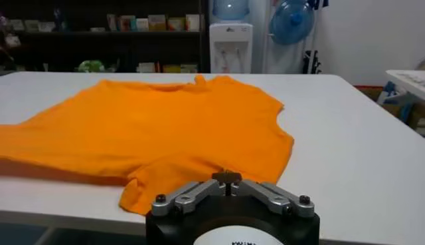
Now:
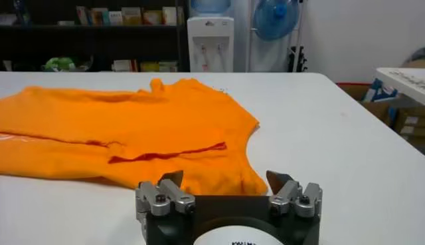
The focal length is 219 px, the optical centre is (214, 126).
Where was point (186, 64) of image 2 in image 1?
[207, 67]
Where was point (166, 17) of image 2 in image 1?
[189, 24]
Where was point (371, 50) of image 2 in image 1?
[384, 54]
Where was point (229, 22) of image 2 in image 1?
[248, 29]
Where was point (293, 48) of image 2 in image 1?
[308, 52]
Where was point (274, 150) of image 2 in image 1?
[302, 130]
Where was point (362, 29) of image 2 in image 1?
[376, 34]
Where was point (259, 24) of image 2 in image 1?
[276, 30]
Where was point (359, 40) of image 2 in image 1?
[373, 44]
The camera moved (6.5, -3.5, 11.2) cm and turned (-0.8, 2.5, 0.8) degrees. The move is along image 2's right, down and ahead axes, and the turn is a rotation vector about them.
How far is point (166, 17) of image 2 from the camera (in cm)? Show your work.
In image 1: (189, 24)
Lens distortion: small
Corrected for the turn = (189, 24) rotated by (0.8, -2.5, -0.8) degrees = (178, 20)
Parallax in x = 178 − 166 = 12 px
Pixels from centre = 178 − 214 = -36 px
Depth = (focal length × move right − pixels from centre × move ahead) / parallax = (219 × 6.5 − (-36) × 11.2) / 12 = (1423.5 − (-403.2)) / 12 = 1826.7 / 12 = 152.2 cm
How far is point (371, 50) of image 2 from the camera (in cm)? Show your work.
In image 1: (384, 54)
Lens distortion: small
Corrected for the turn = (384, 54) rotated by (0.8, -2.5, -0.8) degrees = (369, 51)
Parallax in x = 369 − 371 = -2 px, too small to triangulate
Depth ≈ 178.3 cm
